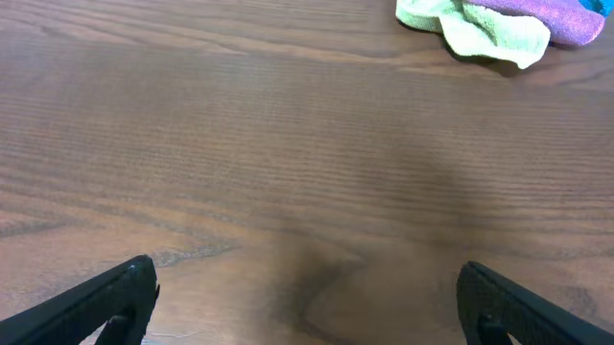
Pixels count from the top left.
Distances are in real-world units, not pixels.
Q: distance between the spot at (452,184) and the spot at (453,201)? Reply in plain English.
~1.4 cm
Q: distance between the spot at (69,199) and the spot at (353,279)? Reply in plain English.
~19.4 cm
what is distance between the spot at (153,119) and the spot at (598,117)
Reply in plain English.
That's roughly 36.3 cm.
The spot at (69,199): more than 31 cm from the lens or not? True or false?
False.
